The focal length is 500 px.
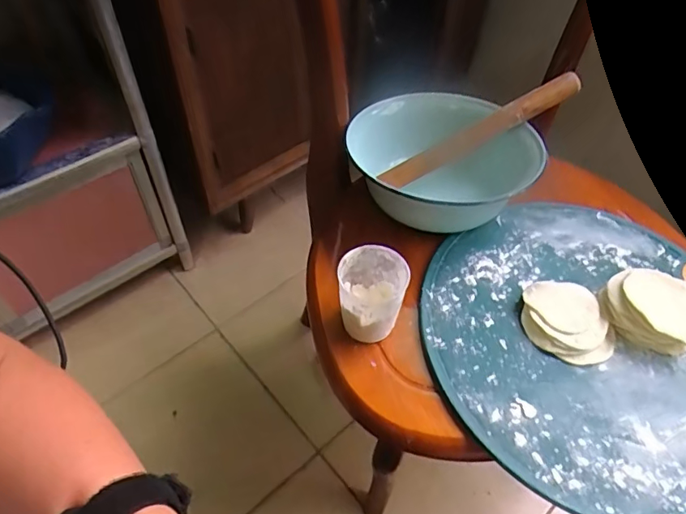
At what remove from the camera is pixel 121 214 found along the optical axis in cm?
84.7

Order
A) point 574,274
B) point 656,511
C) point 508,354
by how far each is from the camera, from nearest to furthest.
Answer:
point 656,511 → point 508,354 → point 574,274

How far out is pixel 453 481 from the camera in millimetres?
803

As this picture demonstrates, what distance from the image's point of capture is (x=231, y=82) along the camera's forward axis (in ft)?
3.055

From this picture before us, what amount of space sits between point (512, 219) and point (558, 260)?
0.071 m

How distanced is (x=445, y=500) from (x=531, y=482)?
0.457 metres

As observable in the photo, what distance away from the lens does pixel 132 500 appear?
224mm

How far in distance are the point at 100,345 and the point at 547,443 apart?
0.738 metres

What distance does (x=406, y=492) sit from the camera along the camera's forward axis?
0.811 meters

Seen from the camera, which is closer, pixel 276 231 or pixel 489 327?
pixel 489 327

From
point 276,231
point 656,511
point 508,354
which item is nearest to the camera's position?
point 656,511

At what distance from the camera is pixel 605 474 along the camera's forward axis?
0.399m

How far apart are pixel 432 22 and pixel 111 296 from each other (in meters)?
0.770

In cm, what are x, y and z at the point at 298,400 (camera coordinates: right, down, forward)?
(-7.8, 25.4, 88.7)

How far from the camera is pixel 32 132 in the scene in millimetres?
683

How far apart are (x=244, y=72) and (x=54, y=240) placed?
432mm

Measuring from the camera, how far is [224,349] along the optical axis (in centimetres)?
94.1

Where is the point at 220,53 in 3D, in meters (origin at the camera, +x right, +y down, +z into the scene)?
(-0.205, -0.343, 0.842)

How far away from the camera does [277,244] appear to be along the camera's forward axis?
105.5cm

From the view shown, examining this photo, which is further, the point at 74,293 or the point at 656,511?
the point at 74,293

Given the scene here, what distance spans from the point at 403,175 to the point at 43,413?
0.426 m

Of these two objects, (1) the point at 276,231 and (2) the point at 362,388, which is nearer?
(2) the point at 362,388

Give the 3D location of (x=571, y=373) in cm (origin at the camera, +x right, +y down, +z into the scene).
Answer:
(20.8, 10.6, 45.6)
